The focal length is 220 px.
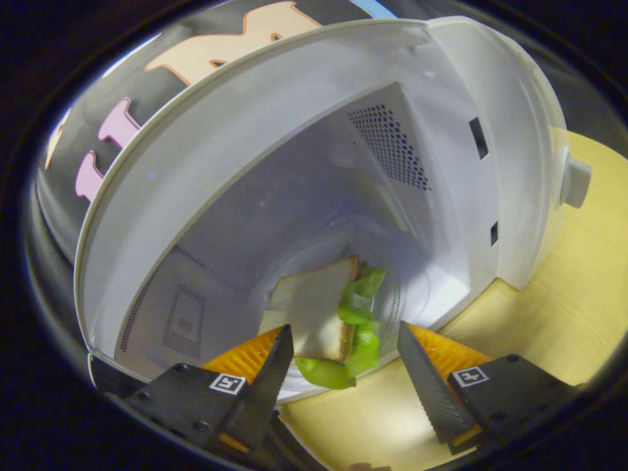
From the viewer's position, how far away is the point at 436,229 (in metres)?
0.136

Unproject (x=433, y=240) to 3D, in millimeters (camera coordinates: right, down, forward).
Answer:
(98, 4, 154)

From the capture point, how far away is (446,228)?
0.397 ft

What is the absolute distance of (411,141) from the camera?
0.085 metres

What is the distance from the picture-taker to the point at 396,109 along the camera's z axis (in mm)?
72

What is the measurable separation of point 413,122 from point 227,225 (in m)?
0.253

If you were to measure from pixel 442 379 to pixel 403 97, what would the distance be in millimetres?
135

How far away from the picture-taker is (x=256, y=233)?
0.948 ft

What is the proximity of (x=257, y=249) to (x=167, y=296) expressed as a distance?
0.152 meters

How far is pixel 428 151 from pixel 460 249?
0.087 metres

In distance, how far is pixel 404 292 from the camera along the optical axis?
18.5 cm

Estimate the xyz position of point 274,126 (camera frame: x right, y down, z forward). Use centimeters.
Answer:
(-1.2, -3.4, 5.0)

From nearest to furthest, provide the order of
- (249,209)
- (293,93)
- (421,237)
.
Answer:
(293,93), (421,237), (249,209)

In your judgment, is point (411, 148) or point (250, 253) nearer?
point (411, 148)

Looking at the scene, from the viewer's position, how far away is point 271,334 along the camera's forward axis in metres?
0.118

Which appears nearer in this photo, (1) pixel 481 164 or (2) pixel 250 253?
(1) pixel 481 164

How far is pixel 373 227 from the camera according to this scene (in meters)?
0.269
